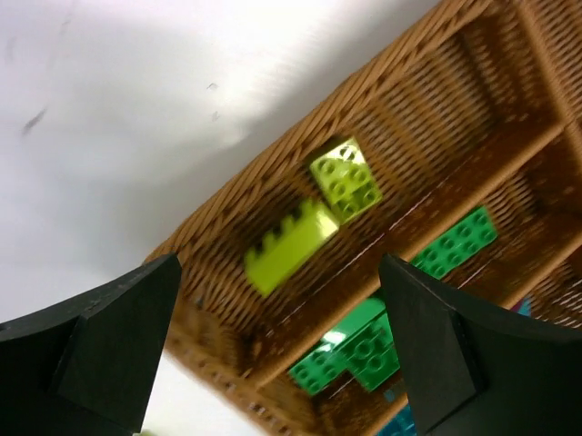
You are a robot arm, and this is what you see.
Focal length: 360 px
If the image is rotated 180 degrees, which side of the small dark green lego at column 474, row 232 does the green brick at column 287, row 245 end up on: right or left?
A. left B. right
B.
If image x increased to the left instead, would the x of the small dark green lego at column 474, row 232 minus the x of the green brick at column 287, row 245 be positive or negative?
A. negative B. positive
A.
